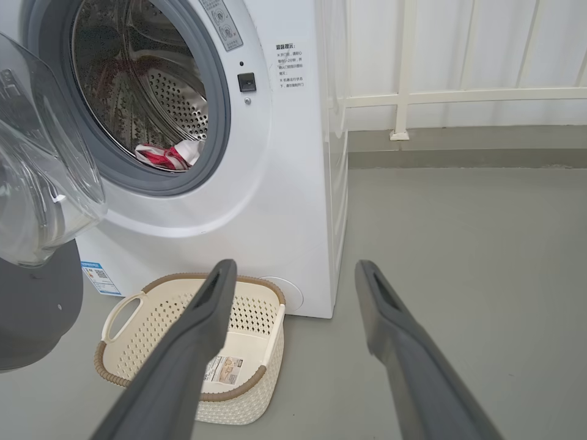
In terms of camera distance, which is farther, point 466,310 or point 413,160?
point 413,160

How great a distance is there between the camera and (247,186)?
48.8 cm

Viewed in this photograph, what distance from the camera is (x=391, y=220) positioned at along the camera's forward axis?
2.971ft

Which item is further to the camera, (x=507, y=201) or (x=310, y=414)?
(x=507, y=201)

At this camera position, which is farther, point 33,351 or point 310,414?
point 310,414

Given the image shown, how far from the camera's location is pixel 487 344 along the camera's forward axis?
1.787 feet

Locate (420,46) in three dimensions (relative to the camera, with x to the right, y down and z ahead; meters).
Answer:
(0.469, -0.640, 1.112)

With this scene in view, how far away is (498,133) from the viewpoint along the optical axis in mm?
1209

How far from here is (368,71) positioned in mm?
1184

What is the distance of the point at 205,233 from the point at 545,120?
141.9 cm

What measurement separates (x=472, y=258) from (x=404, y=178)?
0.439 meters

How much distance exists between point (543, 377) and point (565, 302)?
0.196 metres

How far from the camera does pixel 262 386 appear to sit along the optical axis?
1.393 feet

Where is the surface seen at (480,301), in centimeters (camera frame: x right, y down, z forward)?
(38.3, 16.9, 62.4)

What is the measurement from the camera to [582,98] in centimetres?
105.7

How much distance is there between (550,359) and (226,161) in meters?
0.633

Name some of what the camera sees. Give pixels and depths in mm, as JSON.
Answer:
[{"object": "white railing", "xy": [506, 95], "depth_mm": 1124}, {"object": "basket", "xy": [251, 344], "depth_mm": 592}]

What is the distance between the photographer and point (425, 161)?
1157 millimetres
